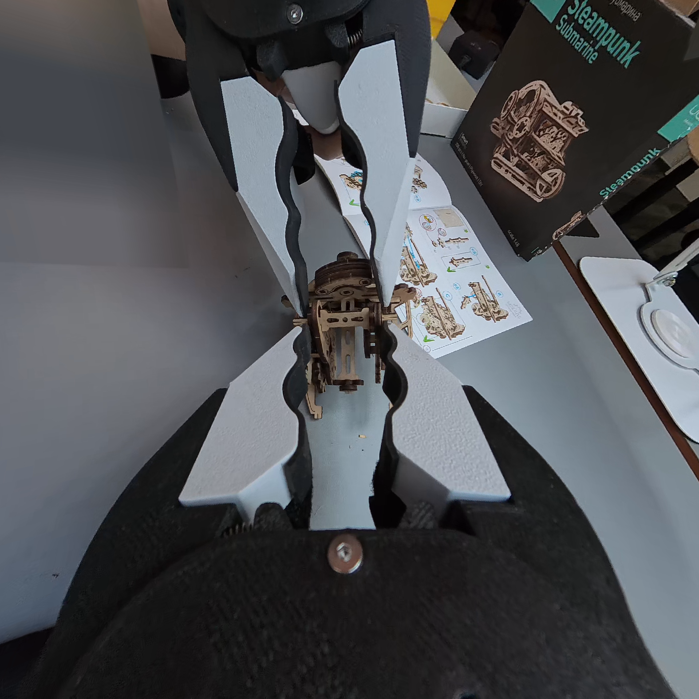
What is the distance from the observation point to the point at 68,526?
131mm

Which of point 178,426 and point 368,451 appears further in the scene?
point 368,451

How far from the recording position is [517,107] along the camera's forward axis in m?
0.30

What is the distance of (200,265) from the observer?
0.671ft

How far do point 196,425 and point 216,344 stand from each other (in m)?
0.12

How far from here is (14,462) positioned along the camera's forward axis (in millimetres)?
134

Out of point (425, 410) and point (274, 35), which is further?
point (274, 35)

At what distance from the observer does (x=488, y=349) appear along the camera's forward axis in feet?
0.83

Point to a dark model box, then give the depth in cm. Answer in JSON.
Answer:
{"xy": [567, 132], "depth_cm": 26.3}

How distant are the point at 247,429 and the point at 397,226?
0.10 metres

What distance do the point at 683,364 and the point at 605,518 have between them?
0.23 metres

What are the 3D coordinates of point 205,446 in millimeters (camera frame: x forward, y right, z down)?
(74, -36, 24)

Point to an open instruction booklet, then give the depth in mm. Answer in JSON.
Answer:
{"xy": [454, 272], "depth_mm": 281}

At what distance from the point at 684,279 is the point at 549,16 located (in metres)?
1.14

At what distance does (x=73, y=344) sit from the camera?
6.34 inches

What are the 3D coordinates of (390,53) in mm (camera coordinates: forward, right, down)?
(112, 16, -113)

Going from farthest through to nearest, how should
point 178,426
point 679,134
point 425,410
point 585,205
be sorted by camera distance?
point 585,205
point 679,134
point 178,426
point 425,410

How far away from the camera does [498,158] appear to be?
1.072 ft

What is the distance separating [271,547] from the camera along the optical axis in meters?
0.05
